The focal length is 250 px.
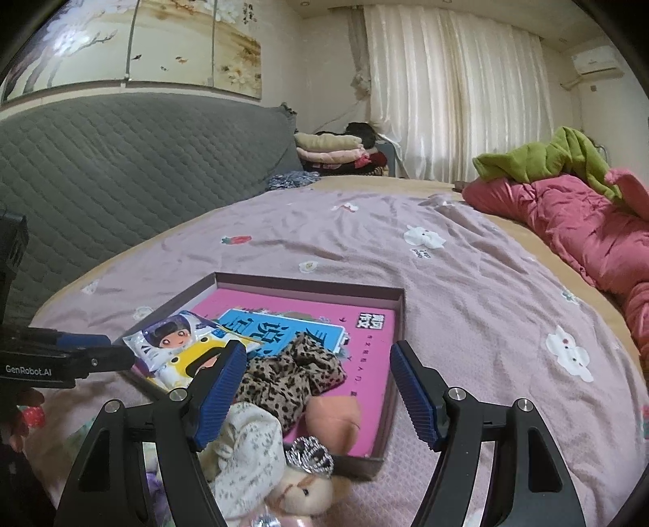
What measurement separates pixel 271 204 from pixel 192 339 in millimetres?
651

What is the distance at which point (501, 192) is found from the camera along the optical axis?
700 millimetres

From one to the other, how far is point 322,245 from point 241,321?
0.248 meters

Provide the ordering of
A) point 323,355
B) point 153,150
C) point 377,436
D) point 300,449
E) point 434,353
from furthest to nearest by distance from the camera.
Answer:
point 153,150, point 434,353, point 323,355, point 377,436, point 300,449

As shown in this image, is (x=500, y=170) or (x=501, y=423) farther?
(x=500, y=170)

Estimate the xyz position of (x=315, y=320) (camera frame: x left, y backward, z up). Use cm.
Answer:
(0.6, -30.9, -5.3)

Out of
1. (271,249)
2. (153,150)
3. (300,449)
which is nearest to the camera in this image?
(300,449)

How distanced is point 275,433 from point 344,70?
312.6 cm

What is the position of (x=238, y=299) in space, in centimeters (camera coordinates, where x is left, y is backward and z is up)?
(12.4, -36.6, -3.3)

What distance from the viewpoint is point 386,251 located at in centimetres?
45.7

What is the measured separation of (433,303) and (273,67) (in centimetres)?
235.9

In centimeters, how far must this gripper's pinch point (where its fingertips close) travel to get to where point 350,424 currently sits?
6.1

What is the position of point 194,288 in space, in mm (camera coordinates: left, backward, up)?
(195, -356, -17)

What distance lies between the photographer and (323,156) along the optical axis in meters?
1.727

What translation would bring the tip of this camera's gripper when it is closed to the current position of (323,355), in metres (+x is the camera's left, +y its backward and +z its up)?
(-0.001, -0.083, -0.031)

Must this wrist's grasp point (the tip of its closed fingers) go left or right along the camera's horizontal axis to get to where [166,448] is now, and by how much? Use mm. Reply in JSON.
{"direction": "left", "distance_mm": 43}

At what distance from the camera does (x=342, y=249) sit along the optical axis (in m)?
0.482

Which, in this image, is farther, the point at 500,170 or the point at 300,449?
the point at 500,170

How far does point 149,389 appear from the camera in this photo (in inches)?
7.21

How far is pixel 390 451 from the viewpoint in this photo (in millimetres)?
148

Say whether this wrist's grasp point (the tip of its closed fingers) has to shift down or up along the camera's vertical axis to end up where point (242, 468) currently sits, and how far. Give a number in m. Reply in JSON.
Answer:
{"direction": "down", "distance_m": 0.051}

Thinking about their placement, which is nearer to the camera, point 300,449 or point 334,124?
point 300,449

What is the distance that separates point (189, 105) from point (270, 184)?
67.7cm

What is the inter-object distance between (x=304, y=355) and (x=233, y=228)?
547 millimetres

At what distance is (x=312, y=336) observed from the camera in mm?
280

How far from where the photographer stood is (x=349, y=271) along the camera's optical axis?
405mm

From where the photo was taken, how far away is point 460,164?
7.048 feet
